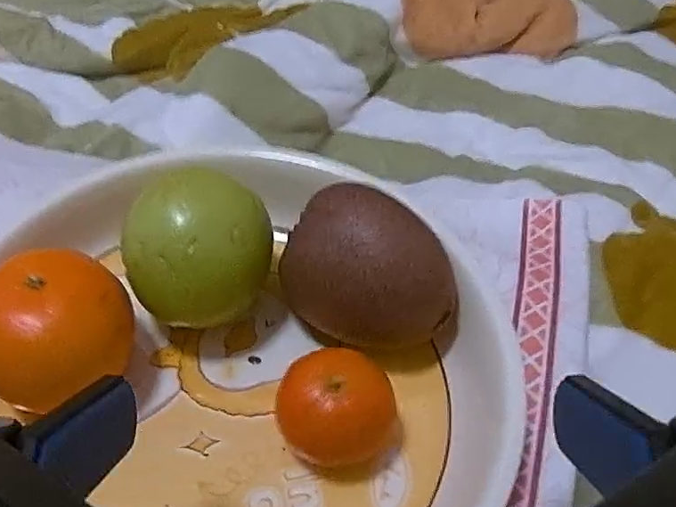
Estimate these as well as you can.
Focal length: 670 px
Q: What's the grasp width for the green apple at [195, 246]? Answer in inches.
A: I'd say 2.1 in.
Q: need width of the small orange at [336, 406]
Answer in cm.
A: Looks like 3.8 cm.
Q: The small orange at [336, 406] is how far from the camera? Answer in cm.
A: 19.2 cm or so.
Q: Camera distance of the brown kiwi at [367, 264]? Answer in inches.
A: It's about 8.6 in away.
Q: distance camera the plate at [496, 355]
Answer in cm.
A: That's 20.9 cm.
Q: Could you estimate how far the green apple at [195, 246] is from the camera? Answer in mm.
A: Roughly 213 mm from the viewpoint.
